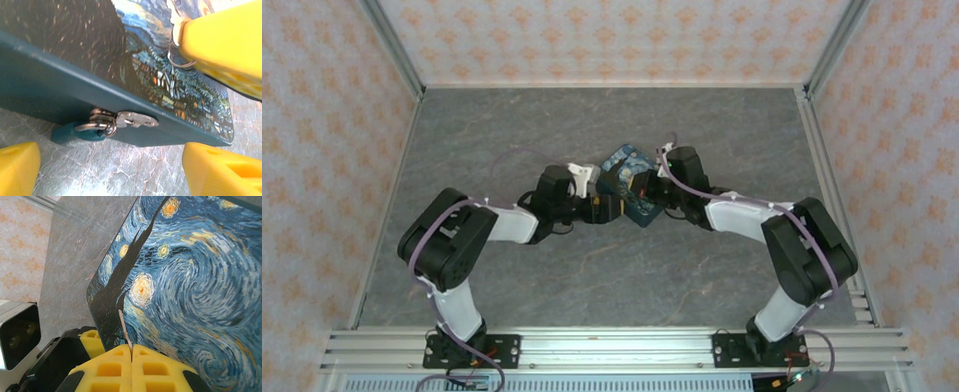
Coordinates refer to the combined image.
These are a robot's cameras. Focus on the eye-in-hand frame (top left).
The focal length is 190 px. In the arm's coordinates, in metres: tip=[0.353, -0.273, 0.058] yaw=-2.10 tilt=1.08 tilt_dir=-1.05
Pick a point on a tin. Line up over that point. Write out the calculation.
Tin: at (14, 85)
Going straight down, the gripper lands at: (65, 154)
Error right in the image ≈ -0.050 m
Error up in the image ≈ 0.022 m
Image right, in the arm's axes = (cos(yaw), sin(yaw)) = (cos(-2.10), sin(-2.10)) = (-0.505, -0.863)
Image up, in the arm's axes = (-sin(yaw), cos(yaw)) = (0.863, -0.505)
Move = error right * image right + error up * image up = -0.050 * (-0.505, -0.863) + 0.022 * (0.863, -0.505) = (0.044, 0.032) m
New position = tip + move = (0.353, -0.273) + (0.044, 0.032) = (0.397, -0.241) m
Distance to move = sqrt(0.044^2 + 0.032^2) = 0.054 m
Lined up already (within 0.02 m)? 0.054 >= 0.02, so no
